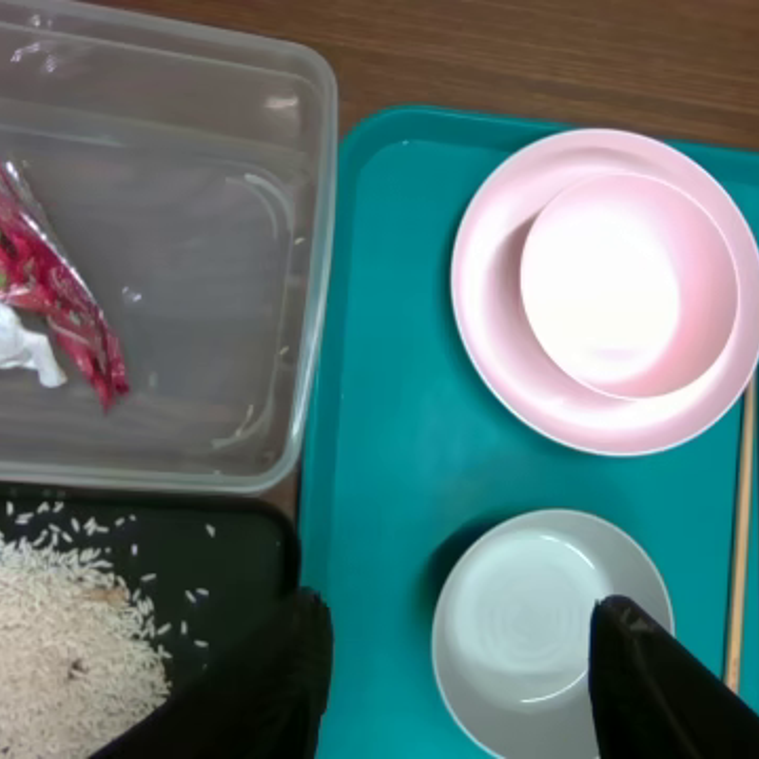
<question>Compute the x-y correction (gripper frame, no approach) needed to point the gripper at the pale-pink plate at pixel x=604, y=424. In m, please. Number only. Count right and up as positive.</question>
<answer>[0.077, -0.115]</answer>
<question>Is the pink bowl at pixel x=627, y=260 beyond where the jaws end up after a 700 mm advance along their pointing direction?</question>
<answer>No</answer>
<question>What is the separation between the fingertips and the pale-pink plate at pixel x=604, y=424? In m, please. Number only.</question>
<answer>0.293</answer>
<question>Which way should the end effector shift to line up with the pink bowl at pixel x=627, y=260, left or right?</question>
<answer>right</answer>
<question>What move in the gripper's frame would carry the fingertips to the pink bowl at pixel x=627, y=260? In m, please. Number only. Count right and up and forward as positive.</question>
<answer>[0.095, -0.040, 0.317]</answer>
